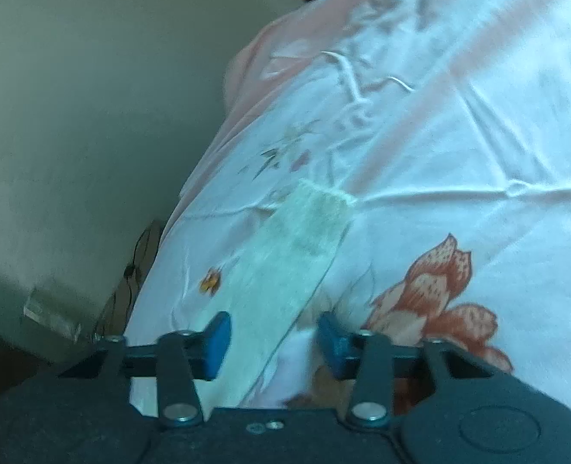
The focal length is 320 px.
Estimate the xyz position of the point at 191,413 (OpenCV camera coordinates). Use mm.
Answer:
(-18, 35, 54)

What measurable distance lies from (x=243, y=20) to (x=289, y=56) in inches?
39.53

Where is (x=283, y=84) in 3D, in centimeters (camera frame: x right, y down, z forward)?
(-0.1, -18.4, 37.5)

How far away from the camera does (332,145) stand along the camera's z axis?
225 millimetres

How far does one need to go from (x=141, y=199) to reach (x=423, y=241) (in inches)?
40.54

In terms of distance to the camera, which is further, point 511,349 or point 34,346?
point 34,346

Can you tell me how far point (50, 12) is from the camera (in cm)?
70.1

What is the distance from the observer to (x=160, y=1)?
36.53 inches

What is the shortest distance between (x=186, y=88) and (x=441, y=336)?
45.96 inches

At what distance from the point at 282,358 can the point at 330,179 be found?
0.376 ft

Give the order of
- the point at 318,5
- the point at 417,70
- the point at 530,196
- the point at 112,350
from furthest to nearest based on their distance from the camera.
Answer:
the point at 318,5, the point at 417,70, the point at 530,196, the point at 112,350

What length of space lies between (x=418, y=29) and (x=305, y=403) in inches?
10.71

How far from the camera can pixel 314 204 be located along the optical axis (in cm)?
20.6

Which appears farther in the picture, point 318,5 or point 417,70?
point 318,5

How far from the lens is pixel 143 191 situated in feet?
3.29

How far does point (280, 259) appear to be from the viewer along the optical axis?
20.5cm

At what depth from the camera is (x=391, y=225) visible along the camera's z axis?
0.15 m

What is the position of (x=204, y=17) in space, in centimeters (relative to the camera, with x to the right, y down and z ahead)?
(-30.9, -84.9, 103.4)

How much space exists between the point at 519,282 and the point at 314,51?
1.156 ft

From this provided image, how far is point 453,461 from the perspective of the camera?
0.04 m

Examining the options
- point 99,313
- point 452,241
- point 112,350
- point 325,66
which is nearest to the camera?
point 112,350

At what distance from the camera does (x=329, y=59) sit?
30.9cm
